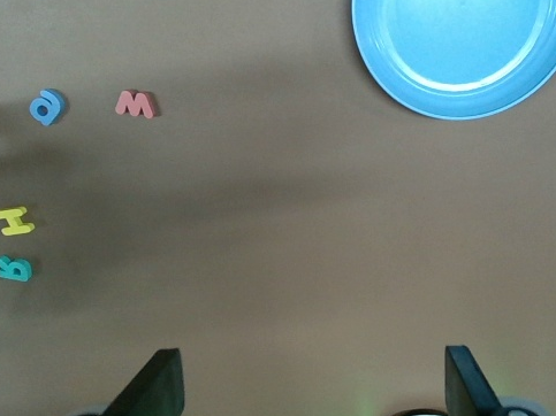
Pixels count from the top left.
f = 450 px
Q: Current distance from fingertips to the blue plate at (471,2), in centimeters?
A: Roughly 33.8 centimeters.
